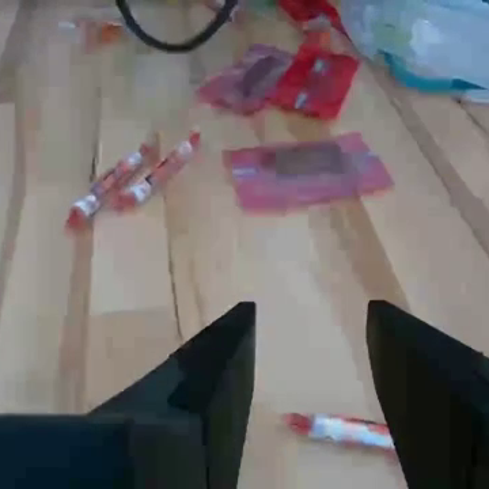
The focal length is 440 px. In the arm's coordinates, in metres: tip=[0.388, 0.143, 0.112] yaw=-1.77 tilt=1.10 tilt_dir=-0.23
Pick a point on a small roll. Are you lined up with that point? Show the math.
Small roll: pixel (337, 431)
Spot straight below the gripper: (281, 464)
Error right in the picture ≈ 0.025 m
Error up in the picture ≈ 0.013 m
Picture right, in the arm's axes = (cos(yaw), sin(yaw)) = (cos(-1.77), sin(-1.77)) = (-0.198, -0.980)
Picture up, in the arm's axes = (-sin(yaw), cos(yaw)) = (0.980, -0.198)
Move = error right × picture right + error up × picture up = 0.025 × (-0.198, -0.980) + 0.013 × (0.980, -0.198) = (0.008, -0.027) m
Target = tip + move = (0.388, 0.143) + (0.008, -0.027) = (0.396, 0.116) m
Distance to move = √(0.008² + (-0.027)²) = 0.028 m
Lined up (within 0.02 m)? 0.028 ≥ 0.02, so no
